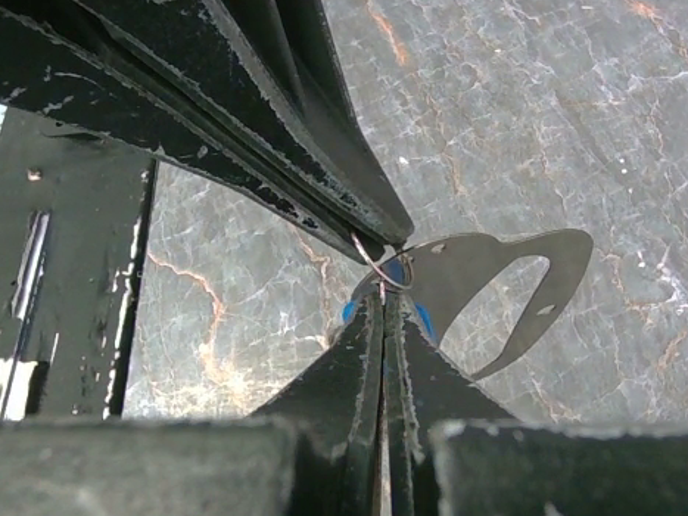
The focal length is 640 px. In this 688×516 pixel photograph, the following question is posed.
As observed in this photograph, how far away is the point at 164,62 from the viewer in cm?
10.8

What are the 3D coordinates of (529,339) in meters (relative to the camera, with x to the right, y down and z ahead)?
(0.097, 0.043, 0.328)

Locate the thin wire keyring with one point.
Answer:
[371, 249]

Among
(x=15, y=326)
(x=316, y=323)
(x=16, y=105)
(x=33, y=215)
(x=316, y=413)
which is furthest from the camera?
(x=33, y=215)

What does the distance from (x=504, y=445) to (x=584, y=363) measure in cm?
31.0

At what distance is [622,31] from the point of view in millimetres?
406

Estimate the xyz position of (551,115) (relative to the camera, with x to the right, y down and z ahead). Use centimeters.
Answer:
(13.1, -8.9, 38.7)

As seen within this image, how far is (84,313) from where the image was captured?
1.258 ft

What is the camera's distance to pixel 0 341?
0.381 meters

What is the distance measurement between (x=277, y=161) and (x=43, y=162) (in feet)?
1.196

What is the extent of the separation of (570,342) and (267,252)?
0.178 m

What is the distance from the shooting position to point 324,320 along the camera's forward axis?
0.354m

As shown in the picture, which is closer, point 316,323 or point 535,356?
point 535,356

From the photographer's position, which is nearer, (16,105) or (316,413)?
(316,413)

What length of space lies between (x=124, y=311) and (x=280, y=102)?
0.292 metres

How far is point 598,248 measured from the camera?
0.343 meters

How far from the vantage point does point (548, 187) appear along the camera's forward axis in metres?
0.365

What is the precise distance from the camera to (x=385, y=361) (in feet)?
0.339

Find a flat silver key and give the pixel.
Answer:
[463,249]
